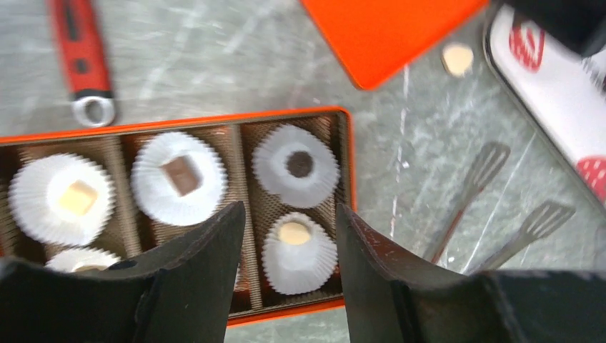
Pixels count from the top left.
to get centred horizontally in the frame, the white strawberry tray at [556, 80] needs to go left.
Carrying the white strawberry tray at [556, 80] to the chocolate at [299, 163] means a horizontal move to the left in the frame.
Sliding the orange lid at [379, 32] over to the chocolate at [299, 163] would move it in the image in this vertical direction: down.
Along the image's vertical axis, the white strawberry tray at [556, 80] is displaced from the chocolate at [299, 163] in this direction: up.
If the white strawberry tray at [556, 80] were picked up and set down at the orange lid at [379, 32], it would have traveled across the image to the left.
